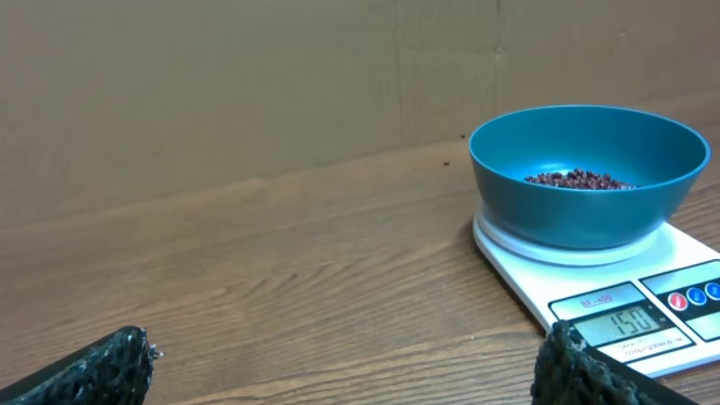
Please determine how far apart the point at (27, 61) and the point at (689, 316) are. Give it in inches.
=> 28.1
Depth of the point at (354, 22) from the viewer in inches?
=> 21.3
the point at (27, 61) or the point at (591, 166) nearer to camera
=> point at (591, 166)
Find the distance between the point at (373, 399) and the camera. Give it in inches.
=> 10.6
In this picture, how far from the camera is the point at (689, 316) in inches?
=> 10.8
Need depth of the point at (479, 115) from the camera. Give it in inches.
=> 24.9
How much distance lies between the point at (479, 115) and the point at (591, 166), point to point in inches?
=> 10.2
